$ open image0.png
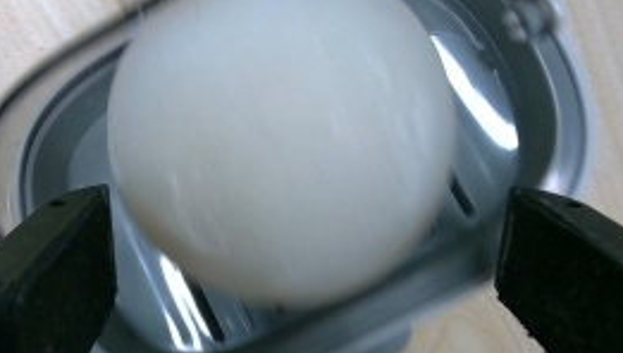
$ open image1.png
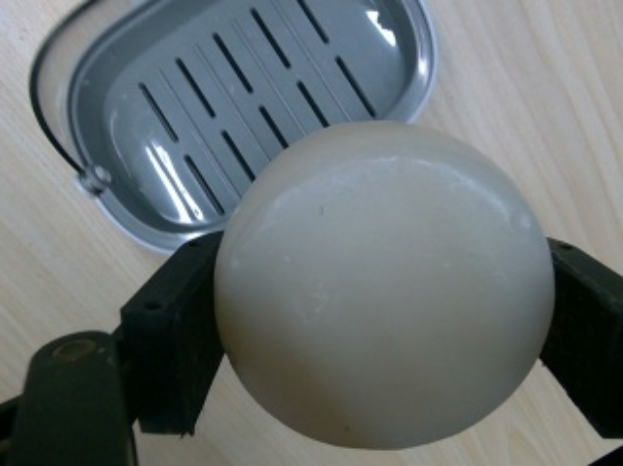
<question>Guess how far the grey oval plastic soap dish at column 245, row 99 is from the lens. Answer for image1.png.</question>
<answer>7.2 inches</answer>
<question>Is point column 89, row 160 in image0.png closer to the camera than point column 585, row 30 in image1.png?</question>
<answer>yes</answer>
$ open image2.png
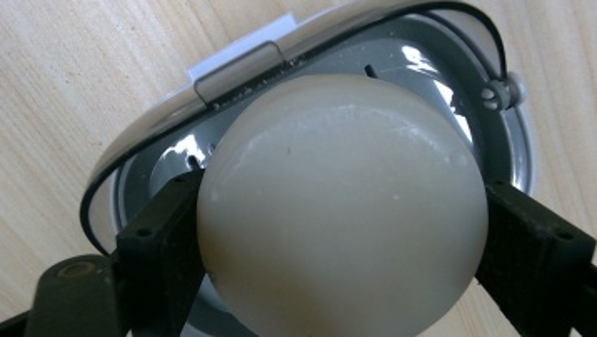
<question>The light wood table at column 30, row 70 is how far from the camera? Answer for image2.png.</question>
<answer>5.3 inches</answer>
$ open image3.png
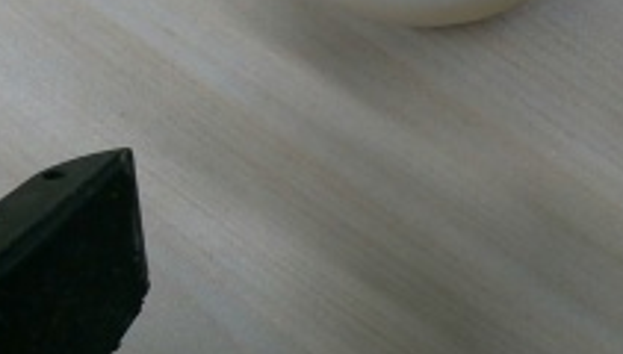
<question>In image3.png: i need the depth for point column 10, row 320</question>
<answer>2.7 inches</answer>
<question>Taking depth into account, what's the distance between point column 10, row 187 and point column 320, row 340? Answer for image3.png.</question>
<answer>2.9 inches</answer>
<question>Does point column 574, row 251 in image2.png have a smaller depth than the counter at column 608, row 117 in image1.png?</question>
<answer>yes</answer>
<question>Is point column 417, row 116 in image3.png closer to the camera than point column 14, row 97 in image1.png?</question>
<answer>yes</answer>
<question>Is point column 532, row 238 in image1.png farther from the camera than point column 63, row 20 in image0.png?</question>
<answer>no</answer>
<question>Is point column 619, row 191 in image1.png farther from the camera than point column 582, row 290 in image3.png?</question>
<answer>yes</answer>
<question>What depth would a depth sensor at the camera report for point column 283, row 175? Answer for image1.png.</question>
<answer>2.9 inches</answer>
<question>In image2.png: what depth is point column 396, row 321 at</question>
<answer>3.2 inches</answer>
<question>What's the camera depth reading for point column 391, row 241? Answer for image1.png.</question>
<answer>2.8 inches</answer>
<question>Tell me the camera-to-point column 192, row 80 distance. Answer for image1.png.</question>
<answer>7.1 inches</answer>
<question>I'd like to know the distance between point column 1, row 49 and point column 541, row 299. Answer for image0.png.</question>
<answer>5.8 inches</answer>
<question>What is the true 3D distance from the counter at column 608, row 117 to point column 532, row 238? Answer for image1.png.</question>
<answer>7.0 inches</answer>
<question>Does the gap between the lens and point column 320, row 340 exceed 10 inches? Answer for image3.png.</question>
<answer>no</answer>
